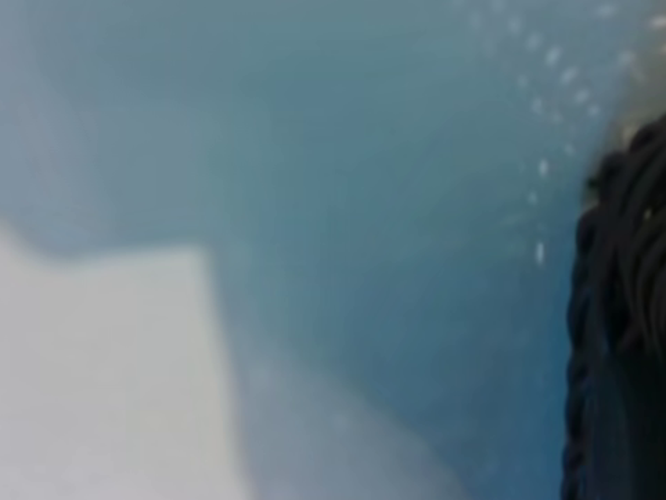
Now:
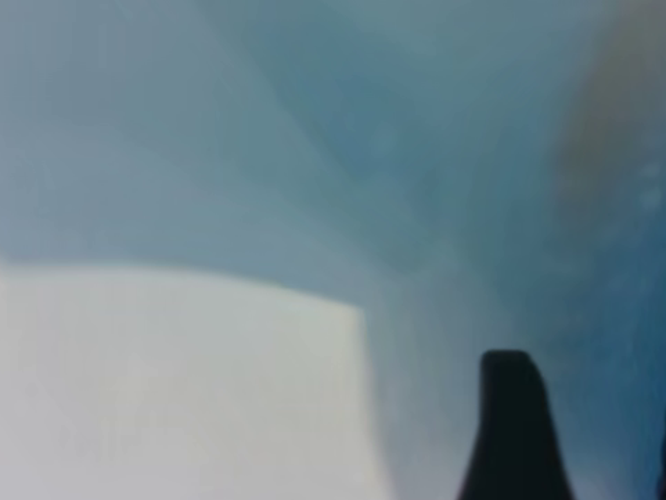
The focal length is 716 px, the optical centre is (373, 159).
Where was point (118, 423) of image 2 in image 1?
[68, 477]
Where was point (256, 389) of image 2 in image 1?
[198, 431]
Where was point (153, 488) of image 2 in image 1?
out of view
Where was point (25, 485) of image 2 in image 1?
out of view
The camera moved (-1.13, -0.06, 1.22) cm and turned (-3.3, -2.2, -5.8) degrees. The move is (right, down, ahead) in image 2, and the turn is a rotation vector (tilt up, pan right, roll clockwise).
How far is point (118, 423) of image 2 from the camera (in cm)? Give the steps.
Same point in image 1: (68, 477)
Lens distortion: small
With the camera's turn undone = (68, 477) rotated by (3.3, 2.2, 5.8) degrees = (79, 395)
Shift in x = 79 - 118 = -39 px
Pixels from centre = 79 - 373 = -294 px
Depth = (focal length × move right - pixels from centre × move ahead) / shift = (716 × (-1.13) - (-294) × 1.22) / (-39) = (-809.08 - (-358.68)) / (-39) = -450.4 / (-39) = 11.5 cm
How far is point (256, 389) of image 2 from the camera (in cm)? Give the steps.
Same point in image 1: (198, 431)
Lens distortion: small
With the camera's turn undone = (198, 431) rotated by (3.3, 2.2, 5.8) degrees = (206, 366)
Shift in x = 206 - 256 = -50 px
Pixels from centre = 206 - 373 = -167 px
Depth = (focal length × move right - pixels from centre × move ahead) / shift = (716 × (-1.13) - (-167) × 1.22) / (-50) = (-809.08 - (-203.74)) / (-50) = -605.34 / (-50) = 12.1 cm
